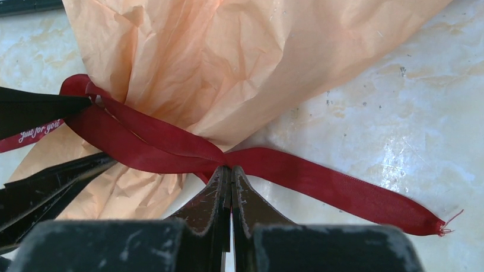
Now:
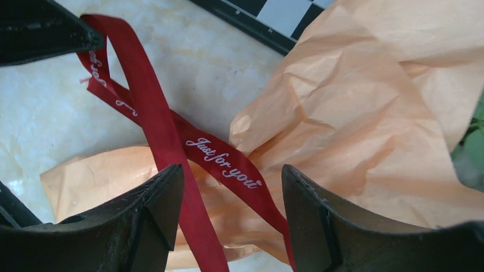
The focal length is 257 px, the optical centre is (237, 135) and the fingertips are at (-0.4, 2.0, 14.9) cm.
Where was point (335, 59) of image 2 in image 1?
out of view
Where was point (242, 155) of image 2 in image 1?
[106, 92]
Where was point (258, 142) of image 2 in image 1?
[106, 69]
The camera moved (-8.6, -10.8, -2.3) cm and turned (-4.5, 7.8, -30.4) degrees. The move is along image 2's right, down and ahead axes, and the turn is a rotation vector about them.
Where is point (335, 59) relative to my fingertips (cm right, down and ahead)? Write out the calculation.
In image 1: out of view, so can't triangulate
Depth ≈ 15.0 cm
Right of the camera = (x - centre x) × depth / focal length = (335 - 237) × 15.0 / 257 = 5.7 cm
Down from the camera = (y - centre y) × depth / focal length = (59 - 135) × 15.0 / 257 = -4.4 cm
From the fingertips = (right, down, depth) - fingertips = (5.7, -4.4, 15.0) - (-0.4, 2.0, 14.9) = (6.1, -6.4, 0.1) cm
Between the fingers? no
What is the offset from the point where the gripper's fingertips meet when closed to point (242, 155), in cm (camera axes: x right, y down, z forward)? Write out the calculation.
In image 1: (106, 92)
Lens distortion: small
Corrected for the turn = (106, 92) rotated by (4.5, -7.8, 30.4) degrees = (107, -9)
Parallax in y = -9 - 155 = -164 px
Pixels from centre = -9 - 135 = -144 px
Depth = (focal length × move down - pixels from centre × move ahead) / parallax = (257 × (-10.8) - (-144) × (-2.3)) / (-164) = (-2775.6 - 331.2) / (-164) = -3106.8 / (-164) = 18.9 cm
Right of the camera = (x - centre x) × depth / focal length = (242 - 237) × 18.9 / 257 = 0.4 cm
Down from the camera = (y - centre y) × depth / focal length = (155 - 135) × 18.9 / 257 = 1.5 cm
From the fingertips = (right, down, depth) - fingertips = (0.4, 1.5, 18.9) - (-0.4, 2.0, 14.9) = (0.8, -0.5, 4.0) cm
Between the fingers? no
